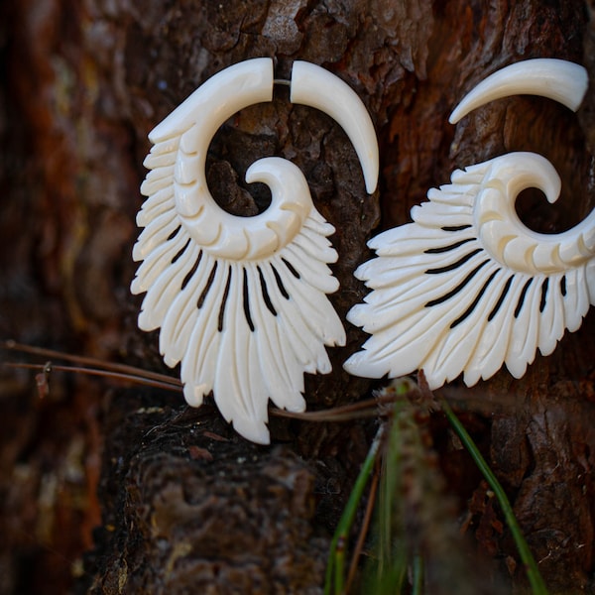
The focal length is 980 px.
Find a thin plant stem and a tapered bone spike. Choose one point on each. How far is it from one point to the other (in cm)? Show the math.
Thin plant stem: pixel (362, 532), depth ~ 13.8 cm
Tapered bone spike: pixel (529, 83), depth ~ 14.6 cm
Gap across the image ~ 7.0 cm
Depth gap = 14.6 - 13.8 = 0.8 cm
Total distance = sqrt(gap across the image**2 + depth gap**2) = sqrt(7.0**2 + 0.8**2) = 7.0 cm
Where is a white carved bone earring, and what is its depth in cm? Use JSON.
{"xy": [241, 260], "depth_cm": 14.8}
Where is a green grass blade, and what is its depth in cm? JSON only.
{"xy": [348, 523], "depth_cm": 13.1}
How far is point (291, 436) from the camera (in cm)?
15.5
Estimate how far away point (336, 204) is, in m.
0.154
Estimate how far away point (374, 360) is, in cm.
14.8
